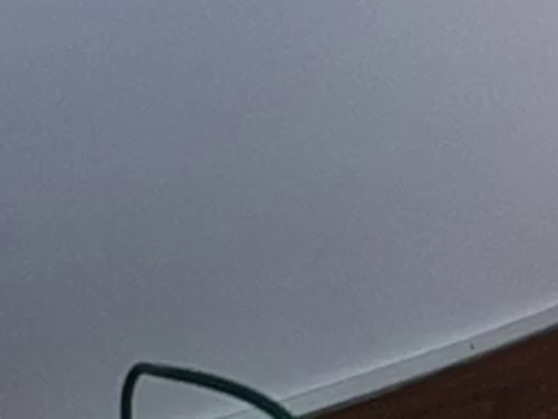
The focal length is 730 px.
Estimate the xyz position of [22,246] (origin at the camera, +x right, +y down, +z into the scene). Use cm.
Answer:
(-15.5, 2.3, 42.4)

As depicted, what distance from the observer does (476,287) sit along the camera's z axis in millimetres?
654

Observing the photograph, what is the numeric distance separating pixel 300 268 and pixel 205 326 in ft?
0.270

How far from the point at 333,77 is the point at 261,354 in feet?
0.785

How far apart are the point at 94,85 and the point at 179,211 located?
107 millimetres

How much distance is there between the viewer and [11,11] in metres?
0.342

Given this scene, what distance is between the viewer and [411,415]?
1.989ft

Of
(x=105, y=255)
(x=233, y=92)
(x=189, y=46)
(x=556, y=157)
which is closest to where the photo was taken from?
(x=189, y=46)

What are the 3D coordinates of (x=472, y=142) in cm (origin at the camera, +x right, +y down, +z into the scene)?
(14.6, -5.1, 53.8)

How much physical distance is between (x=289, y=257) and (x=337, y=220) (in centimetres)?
4.3

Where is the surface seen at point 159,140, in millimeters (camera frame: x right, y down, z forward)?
(-70, -40, 424)

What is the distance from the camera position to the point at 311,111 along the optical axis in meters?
0.459

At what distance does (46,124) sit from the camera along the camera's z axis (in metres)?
0.387

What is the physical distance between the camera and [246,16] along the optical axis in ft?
1.314

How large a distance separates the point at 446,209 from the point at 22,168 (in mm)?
328

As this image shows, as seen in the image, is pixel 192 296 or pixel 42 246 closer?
pixel 42 246

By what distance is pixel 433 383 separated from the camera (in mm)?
637

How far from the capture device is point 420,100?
493mm

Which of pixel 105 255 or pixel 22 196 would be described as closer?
pixel 22 196

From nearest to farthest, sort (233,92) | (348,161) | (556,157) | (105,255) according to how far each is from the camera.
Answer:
(233,92) < (105,255) < (348,161) < (556,157)

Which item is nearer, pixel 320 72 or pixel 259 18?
pixel 259 18

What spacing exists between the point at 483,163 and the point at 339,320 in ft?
0.562

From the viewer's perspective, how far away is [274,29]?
412 mm
